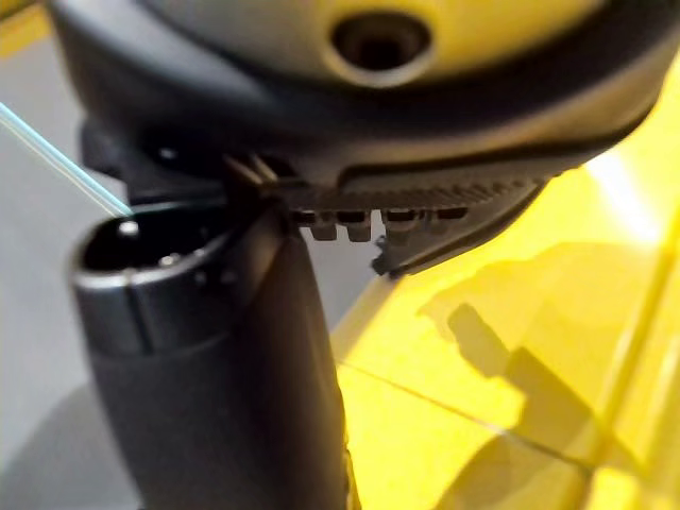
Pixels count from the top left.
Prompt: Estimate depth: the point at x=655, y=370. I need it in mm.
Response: 90 mm

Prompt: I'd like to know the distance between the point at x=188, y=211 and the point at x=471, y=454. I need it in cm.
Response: 12.8 cm

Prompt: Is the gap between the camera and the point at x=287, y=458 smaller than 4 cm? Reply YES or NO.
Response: NO

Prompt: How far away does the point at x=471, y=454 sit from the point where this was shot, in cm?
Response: 12.1 cm

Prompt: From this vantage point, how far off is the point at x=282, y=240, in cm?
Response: 6.3 cm

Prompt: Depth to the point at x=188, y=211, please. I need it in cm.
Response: 5.6 cm

